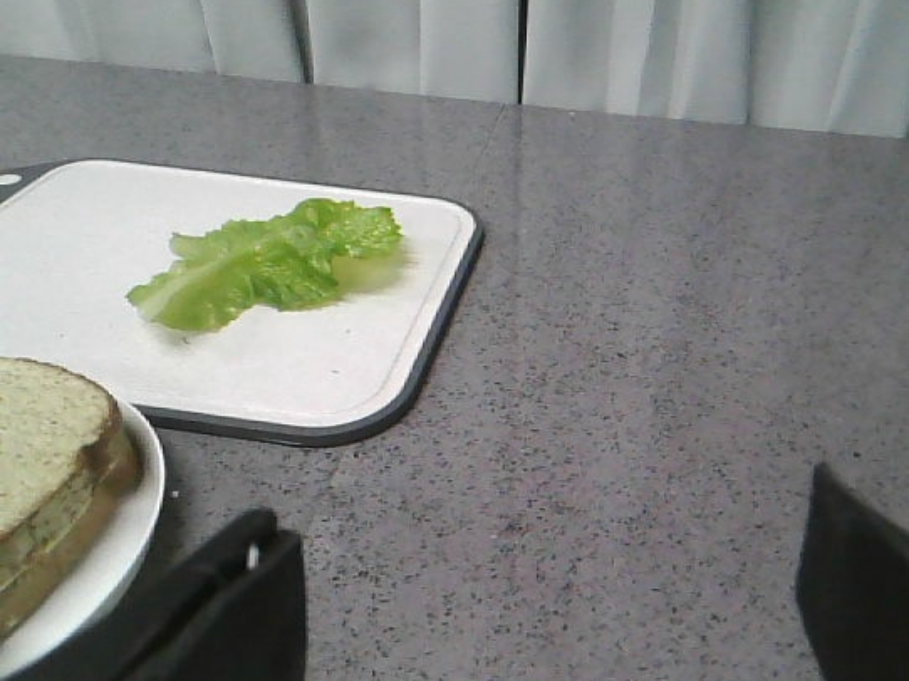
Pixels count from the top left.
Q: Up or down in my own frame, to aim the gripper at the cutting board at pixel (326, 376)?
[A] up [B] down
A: B
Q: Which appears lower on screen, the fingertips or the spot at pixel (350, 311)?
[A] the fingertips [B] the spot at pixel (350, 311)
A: A
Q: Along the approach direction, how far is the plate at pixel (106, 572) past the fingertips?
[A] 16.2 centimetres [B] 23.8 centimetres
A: A
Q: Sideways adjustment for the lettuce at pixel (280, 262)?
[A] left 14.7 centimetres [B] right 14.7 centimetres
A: A
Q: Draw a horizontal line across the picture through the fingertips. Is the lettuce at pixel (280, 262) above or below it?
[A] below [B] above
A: B
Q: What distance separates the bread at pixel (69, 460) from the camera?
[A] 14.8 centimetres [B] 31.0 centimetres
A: B
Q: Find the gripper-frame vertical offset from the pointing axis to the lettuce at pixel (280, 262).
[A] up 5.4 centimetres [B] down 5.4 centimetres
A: B
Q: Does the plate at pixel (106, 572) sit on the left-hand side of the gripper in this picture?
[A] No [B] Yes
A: B
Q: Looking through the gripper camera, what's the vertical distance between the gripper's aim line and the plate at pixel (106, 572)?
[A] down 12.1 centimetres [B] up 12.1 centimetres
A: A
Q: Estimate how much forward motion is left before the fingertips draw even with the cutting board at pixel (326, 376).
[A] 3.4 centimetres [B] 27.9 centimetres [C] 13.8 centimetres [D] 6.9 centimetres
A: B
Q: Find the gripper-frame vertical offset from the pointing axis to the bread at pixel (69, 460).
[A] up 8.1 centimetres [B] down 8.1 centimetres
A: B
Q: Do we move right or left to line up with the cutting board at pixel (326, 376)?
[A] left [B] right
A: A
